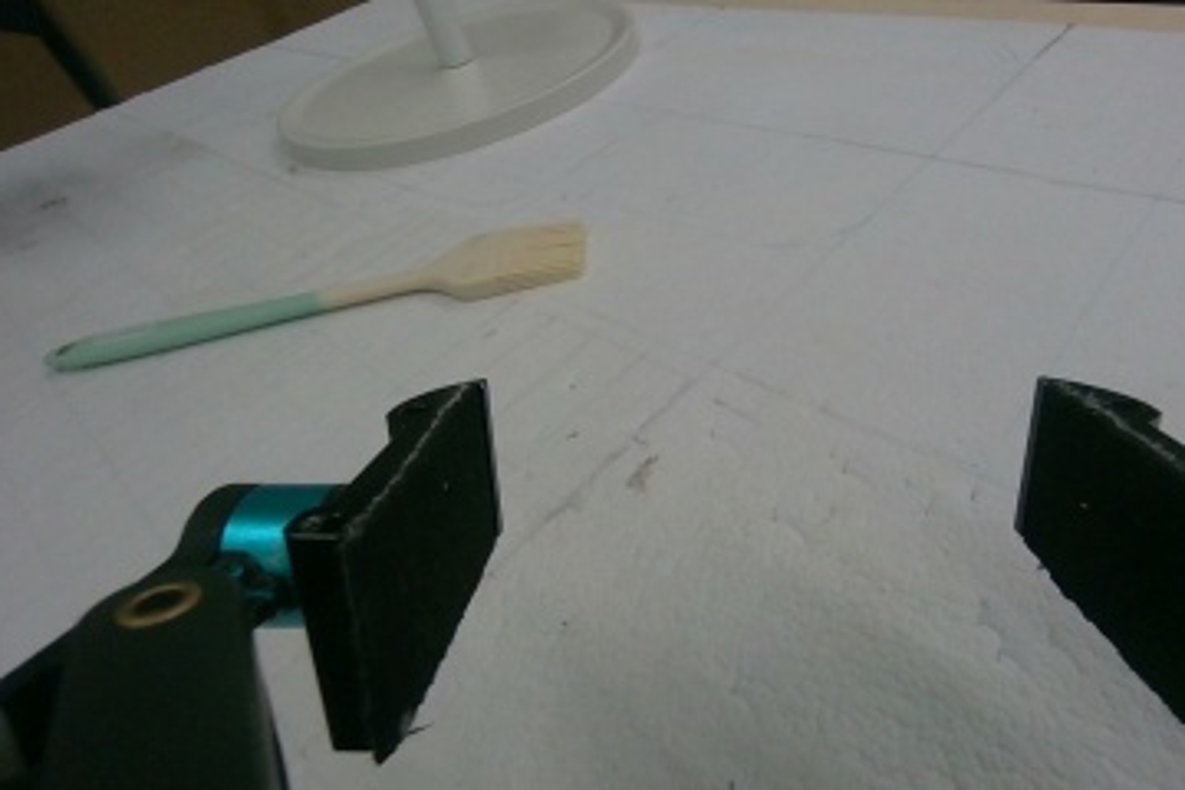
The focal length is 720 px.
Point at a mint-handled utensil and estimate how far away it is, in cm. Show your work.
Position in the image: (501, 261)
Edge pixels: (47, 363), (584, 244)
Apparent size = √((584 - 47)² + (363 - 244)²) = 550 px
Real size ≈ 20.0 cm
Depth = focal length · real size / apparent size = 720 · 20.0 / 550 = 26.2 cm
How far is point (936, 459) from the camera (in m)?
0.156
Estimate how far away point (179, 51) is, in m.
1.551
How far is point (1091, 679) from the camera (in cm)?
11.8
